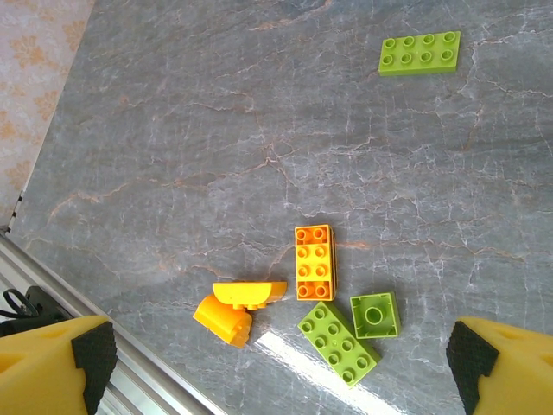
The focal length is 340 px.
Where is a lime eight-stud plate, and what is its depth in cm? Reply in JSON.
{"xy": [420, 53], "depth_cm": 29.1}
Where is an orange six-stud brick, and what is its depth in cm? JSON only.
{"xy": [314, 261], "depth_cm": 29.0}
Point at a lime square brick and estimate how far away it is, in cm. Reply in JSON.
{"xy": [375, 314], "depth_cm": 26.5}
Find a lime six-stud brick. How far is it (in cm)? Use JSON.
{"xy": [339, 342], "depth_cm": 26.9}
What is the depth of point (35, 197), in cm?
55.0
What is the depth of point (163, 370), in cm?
36.8
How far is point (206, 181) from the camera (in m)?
0.386
